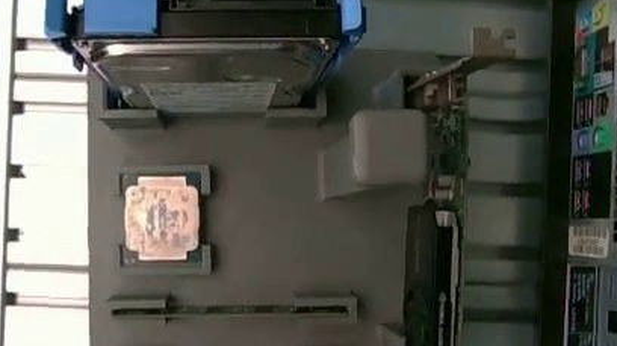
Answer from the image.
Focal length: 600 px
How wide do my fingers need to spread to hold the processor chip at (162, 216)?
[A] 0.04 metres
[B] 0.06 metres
A

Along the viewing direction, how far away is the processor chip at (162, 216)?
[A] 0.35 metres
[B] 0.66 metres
A

